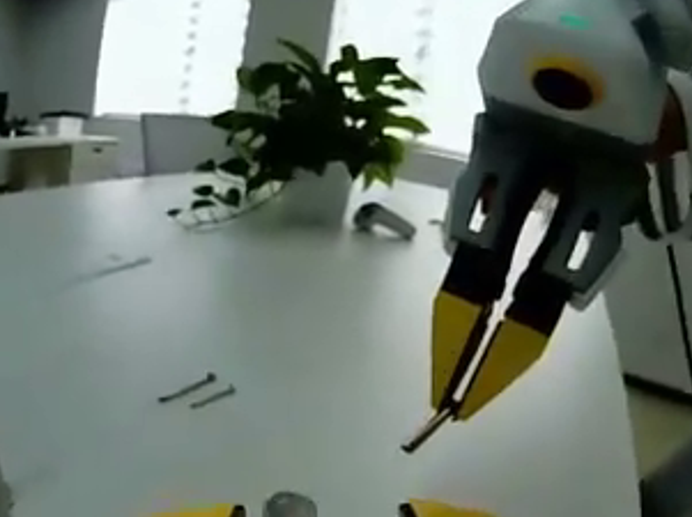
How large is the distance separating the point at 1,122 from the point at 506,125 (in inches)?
150.95

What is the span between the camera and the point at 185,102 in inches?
133.11

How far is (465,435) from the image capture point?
0.319m

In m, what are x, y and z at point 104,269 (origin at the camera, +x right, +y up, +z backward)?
(-0.286, -0.010, -0.528)

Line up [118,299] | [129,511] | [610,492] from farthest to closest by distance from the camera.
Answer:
[118,299] → [610,492] → [129,511]

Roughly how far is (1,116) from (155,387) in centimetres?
368.3

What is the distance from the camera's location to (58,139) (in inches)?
110.65

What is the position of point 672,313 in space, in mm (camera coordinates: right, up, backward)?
(1638, -243, -2022)

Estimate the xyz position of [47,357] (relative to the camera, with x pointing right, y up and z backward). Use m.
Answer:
(-0.233, -0.075, -0.322)

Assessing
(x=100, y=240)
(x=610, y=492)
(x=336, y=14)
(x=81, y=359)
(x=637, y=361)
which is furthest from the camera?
(x=336, y=14)

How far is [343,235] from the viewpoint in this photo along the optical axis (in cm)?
87.9

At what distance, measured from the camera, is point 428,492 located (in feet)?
0.840

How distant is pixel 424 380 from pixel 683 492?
0.229 meters

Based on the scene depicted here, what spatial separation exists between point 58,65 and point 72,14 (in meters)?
0.551

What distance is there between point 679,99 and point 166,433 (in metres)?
0.345

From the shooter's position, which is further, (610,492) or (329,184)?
(329,184)

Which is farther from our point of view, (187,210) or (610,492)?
(187,210)

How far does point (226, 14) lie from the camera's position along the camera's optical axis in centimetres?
308.5

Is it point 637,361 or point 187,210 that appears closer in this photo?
point 187,210

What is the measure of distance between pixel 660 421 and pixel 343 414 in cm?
216.1

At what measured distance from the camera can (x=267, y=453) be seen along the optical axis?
271 millimetres

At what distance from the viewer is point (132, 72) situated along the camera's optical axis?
361.6 centimetres

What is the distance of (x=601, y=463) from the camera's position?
11.70 inches
